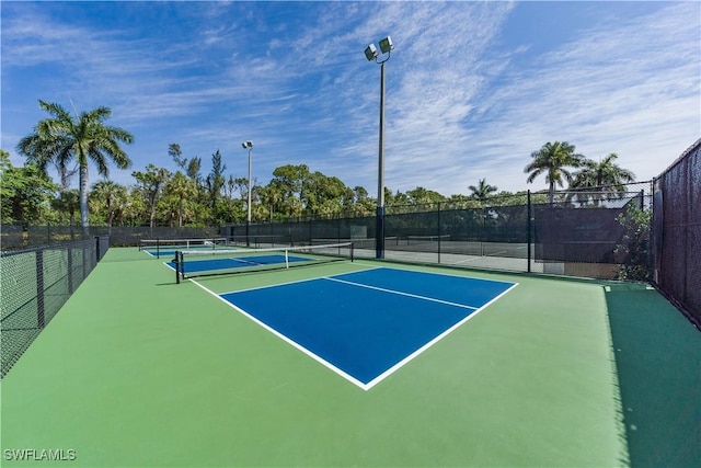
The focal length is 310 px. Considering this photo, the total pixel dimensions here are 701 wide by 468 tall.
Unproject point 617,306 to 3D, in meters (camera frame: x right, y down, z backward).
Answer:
(5.15, 1.39, -5.89)

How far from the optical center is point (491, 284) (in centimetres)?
830

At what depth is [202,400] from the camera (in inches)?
109

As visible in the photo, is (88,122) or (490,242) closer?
(490,242)

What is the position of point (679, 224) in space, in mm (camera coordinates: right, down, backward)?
(6299, -189, -5844)

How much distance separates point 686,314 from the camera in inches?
204

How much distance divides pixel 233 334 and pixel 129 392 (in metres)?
1.61

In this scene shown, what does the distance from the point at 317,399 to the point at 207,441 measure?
91 centimetres

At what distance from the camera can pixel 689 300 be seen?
5301 mm

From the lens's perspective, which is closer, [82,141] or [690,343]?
[690,343]

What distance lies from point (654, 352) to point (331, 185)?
55.6 meters

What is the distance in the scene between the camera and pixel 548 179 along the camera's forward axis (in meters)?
33.3

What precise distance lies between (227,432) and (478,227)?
1512 centimetres

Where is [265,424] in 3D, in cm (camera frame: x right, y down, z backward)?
(-67, 150, -240)

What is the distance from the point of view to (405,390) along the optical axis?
2889 mm

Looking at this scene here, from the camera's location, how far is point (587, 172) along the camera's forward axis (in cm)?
3522

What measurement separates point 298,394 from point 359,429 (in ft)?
2.45

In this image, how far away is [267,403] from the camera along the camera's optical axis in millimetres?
2691

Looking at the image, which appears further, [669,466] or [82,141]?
[82,141]

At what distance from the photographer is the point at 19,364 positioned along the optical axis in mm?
3557

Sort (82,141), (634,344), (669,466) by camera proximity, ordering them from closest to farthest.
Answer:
1. (669,466)
2. (634,344)
3. (82,141)

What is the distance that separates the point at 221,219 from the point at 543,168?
148ft

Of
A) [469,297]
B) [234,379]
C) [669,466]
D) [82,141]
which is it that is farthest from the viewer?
[82,141]
